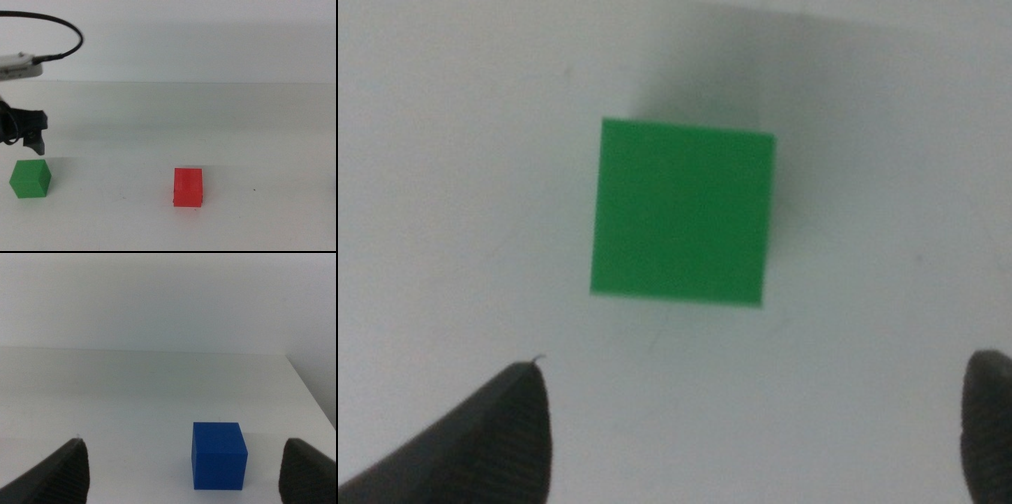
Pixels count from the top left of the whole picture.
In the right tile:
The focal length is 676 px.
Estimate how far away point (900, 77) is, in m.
0.24
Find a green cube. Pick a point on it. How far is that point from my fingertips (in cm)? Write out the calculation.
Where the fingertips would meet: pixel (760, 400), depth ≈ 11.9 cm
Green cube: pixel (682, 211), depth ≈ 19.1 cm
Ahead = object depth − fingertip depth = 19.1 − 11.9 = 7.2 cm
Right of the fingertips ≈ -2.0 cm
Down from the fingertips ≈ -3.6 cm
Total distance = √(ahead² + right² + down²) = √(7.2² + (-2.0)² + (-3.6)²) = 8.3 cm
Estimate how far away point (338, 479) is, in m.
0.24
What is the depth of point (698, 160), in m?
0.19
